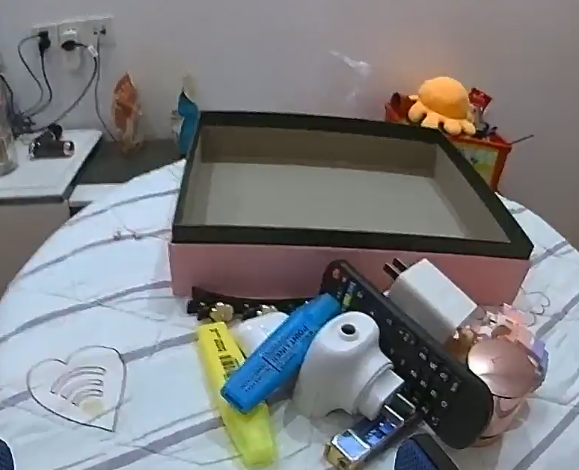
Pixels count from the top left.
Tell me which of the spot at (247, 205) and the spot at (472, 39) sits nearer to the lens.
spot at (247, 205)
Find the real distance, not the image one, between the spot at (381, 195) and the spot at (223, 69). (Unit: cm)
91.2
How much further away from here is the spot at (223, 69) than the spot at (243, 133) (cm)?
73.7
camera to the spot at (319, 298) distance pls
(Unit: cm)
29.9
Depth ordering question: the spot at (381, 195) in front of the spot at (49, 140) relative to the camera?
Yes.
Roughly how far is the spot at (472, 39) from the spot at (247, 205) in the actual scene (cm)?
114.7
